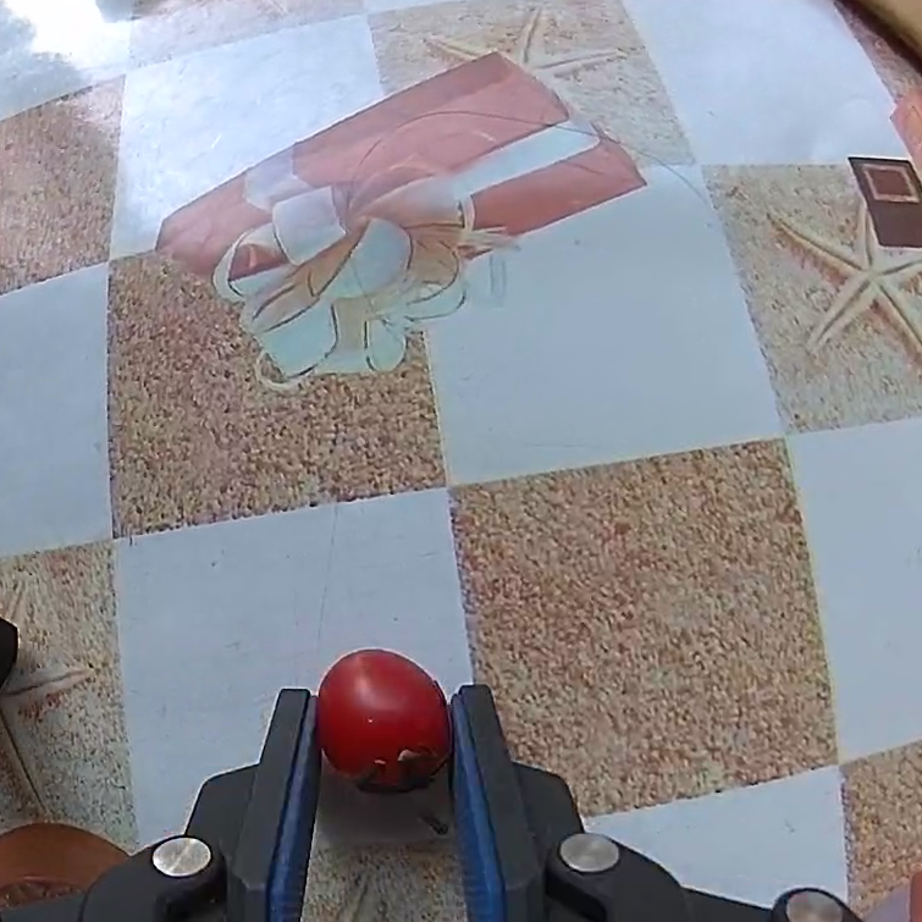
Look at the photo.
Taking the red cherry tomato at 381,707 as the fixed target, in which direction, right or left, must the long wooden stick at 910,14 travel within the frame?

left

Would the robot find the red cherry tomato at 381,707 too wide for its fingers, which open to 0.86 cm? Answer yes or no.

yes

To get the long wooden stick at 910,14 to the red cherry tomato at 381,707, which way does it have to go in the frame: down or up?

down

